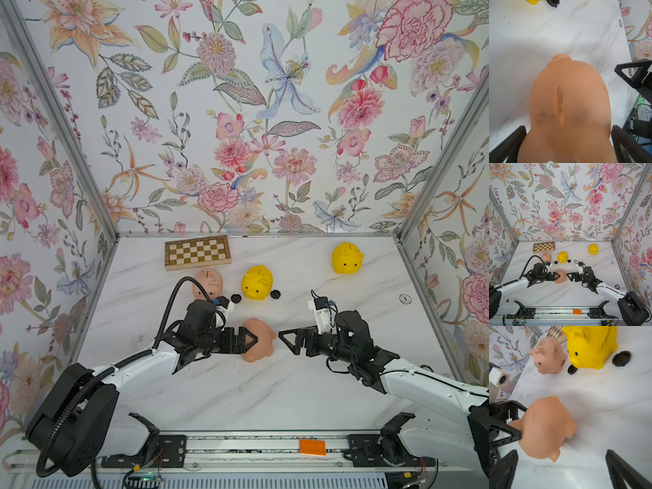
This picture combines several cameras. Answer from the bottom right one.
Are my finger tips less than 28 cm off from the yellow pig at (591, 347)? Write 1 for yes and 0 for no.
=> 1
